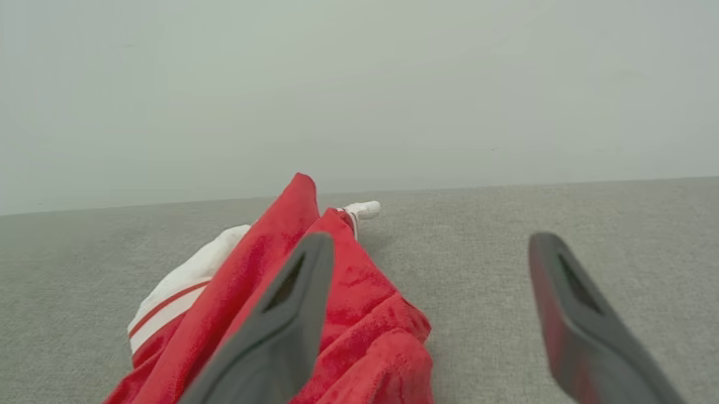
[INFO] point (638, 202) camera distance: 16.3 inches.
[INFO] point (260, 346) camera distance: 3.2 inches.
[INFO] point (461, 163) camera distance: 26.8 inches.
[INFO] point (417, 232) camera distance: 16.3 inches.
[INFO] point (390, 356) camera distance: 8.7 inches.
